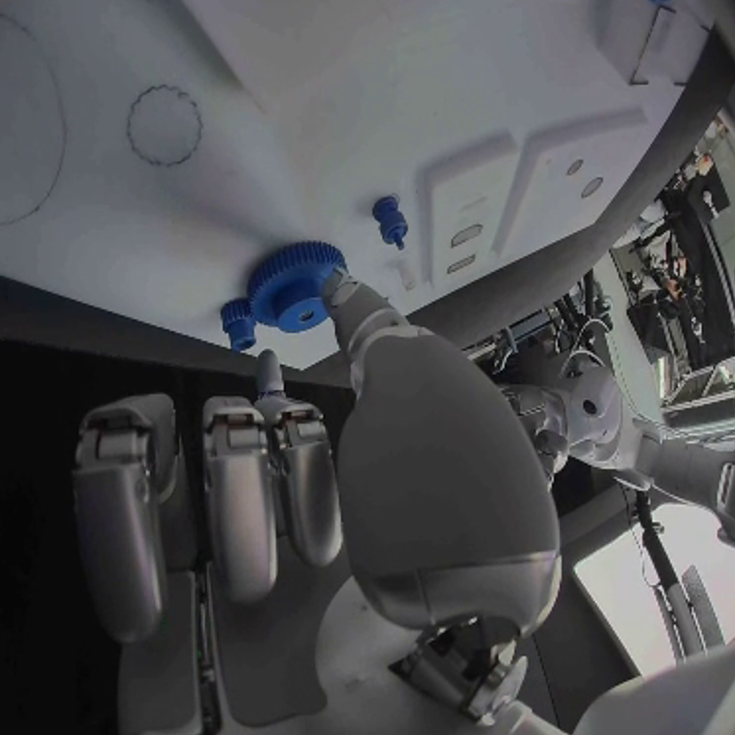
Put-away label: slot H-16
How much farther away does the spot at pixel (156,292) sit than the spot at pixel (166,111)? Use metres. Reply in plain English.
Answer: The depth of the spot at pixel (156,292) exceeds that of the spot at pixel (166,111) by 0.054 meters.
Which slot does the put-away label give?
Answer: Slot H-16
does the small blue peg at (389,213) sit further than 0.06 meters away from the lens
Yes or no?
Answer: yes
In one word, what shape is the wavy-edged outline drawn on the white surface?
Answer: Circle
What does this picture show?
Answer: A grey robotic hand reaches toward blue gear-like parts on a white surface, with another robot arm and some equipment in the background.
Distance of the spot at pixel (391,158) from the lens? Use metres. Reply in plain English.
Answer: The camera is separated from the spot at pixel (391,158) by 0.100 meters.
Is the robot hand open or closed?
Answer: Partly open
